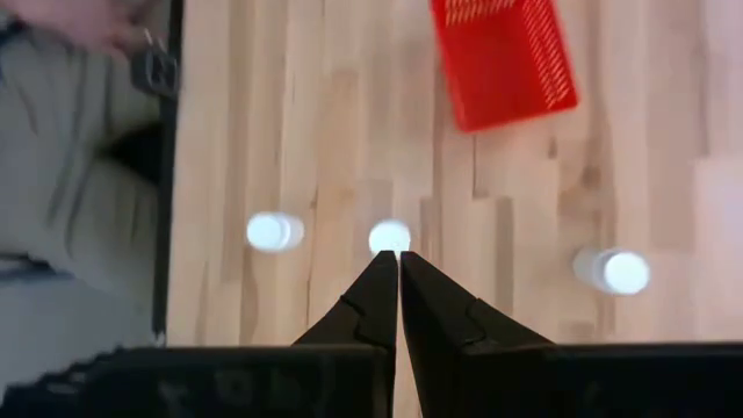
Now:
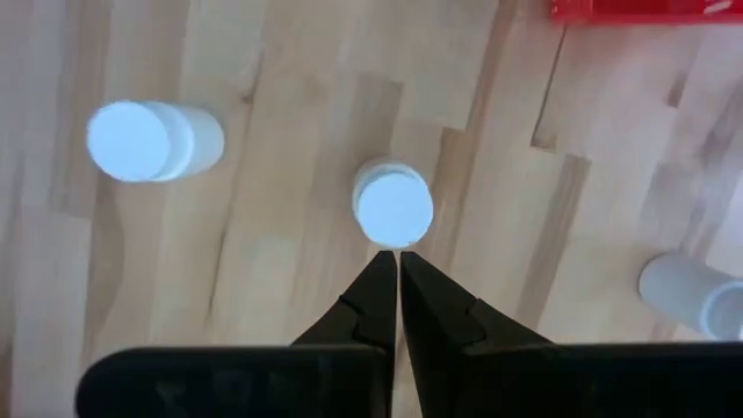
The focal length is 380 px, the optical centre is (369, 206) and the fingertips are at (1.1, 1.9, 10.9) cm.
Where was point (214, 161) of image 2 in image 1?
[300, 240]
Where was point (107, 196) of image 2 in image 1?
[248, 268]
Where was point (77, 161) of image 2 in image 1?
[233, 251]
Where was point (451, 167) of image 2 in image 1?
[429, 220]
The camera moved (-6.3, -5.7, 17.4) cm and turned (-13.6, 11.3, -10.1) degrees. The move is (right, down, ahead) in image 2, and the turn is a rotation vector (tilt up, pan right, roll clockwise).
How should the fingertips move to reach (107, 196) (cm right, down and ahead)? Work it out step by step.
In image 1: (248, 268)
Lens distortion: small
Corrected for the turn = (248, 268) rotated by (13.6, -11.3, 10.1) degrees = (158, 148)
Disparity in x = 158 − 107 = 51 px
Pixels from centre = 158 − 369 = -211 px
Depth = (focal length × move right − pixels from centre × move ahead) ÷ disparity = (380 × (-6.3) − (-211) × 17.4) ÷ 51 = (-2394 − (-3671.4)) ÷ 51 = 1277.4 ÷ 51 = 25.0 cm
Right of the camera ≈ -17.5 cm
Down from the camera ≈ -0.7 cm
Offset = (right, down, depth) − fingertips = (-17.5, -0.7, 25.0) − (1.1, 1.9, 10.9) = (-18.6, -2.6, 14.1) cm
Between the fingers? no
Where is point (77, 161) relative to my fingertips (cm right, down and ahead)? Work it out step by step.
In image 1: (233, 251)
Lens distortion: small
Corrected for the turn = (233, 251) rotated by (13.6, -11.3, 10.1) degrees = (141, 126)
Disparity in x = 141 − 77 = 64 px
Pixels from centre = 141 − 369 = -228 px
Depth = (focal length × move right − pixels from centre × move ahead) ÷ disparity = (380 × (-6.3) − (-228) × 17.4) ÷ 64 = (-2394 − (-3967.2)) ÷ 64 = 1573.2 ÷ 64 = 24.6 cm
Right of the camera ≈ -19.2 cm
Down from the camera ≈ -3.0 cm
Offset = (right, down, depth) − fingertips = (-19.2, -3.0, 24.6) − (1.1, 1.9, 10.9) = (-20.3, -4.9, 13.7) cm
Between the fingers? no
